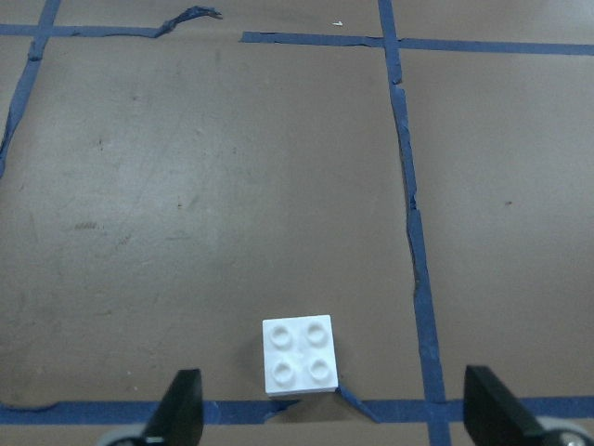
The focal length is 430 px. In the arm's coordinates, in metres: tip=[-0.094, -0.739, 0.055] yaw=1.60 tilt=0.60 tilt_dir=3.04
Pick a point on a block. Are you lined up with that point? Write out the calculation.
Block: pixel (300, 360)
Spot straight below the gripper: (321, 388)
Error right in the image ≈ -0.009 m
Error up in the image ≈ 0.011 m
Image right, in the arm's axes = (cos(yaw), sin(yaw)) = (cos(1.60), sin(1.60)) = (-0.029, 1.000)
Image up, in the arm's axes = (-sin(yaw), cos(yaw)) = (-1.000, -0.029)
Move = error right × image right + error up × image up = -0.009 × (-0.029, 1.000) + 0.011 × (-1.000, -0.029) = (-0.011, -0.009) m
Target = tip + move = (-0.094, -0.739) + (-0.011, -0.009) = (-0.105, -0.748) m
Length of the move = √((-0.011)² + (-0.009)²) = 0.014 m
Lined up (within 0.02 m)? 0.014 < 0.02, so yes
